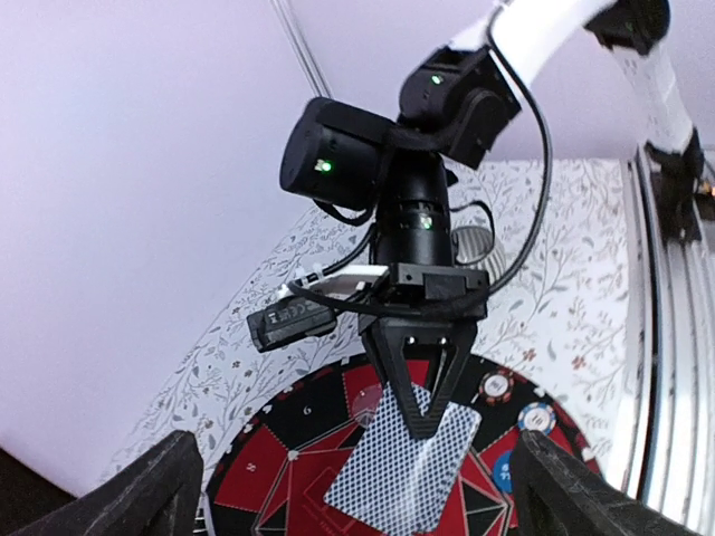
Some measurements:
**Is the spot at pixel [445, 369] more than 500 millimeters from where the picture was taken?
Options: Yes | No**
No

**What's the depth to the deck at [413, 469]?
Options: 209 millimeters | 333 millimeters**
209 millimeters

**Judging by depth only, is the spot at pixel [299, 519] nearer to the viewer than the spot at pixel [402, 318]?
Options: No | Yes**
No

**the spot at pixel [30, 356] vs the spot at pixel [434, 141], which is further away
Options: the spot at pixel [30, 356] | the spot at pixel [434, 141]**
the spot at pixel [30, 356]

**Of the two, the spot at pixel [236, 461] and the spot at pixel [622, 133], which is closest to the camera?
Options: the spot at pixel [236, 461] | the spot at pixel [622, 133]**
the spot at pixel [236, 461]

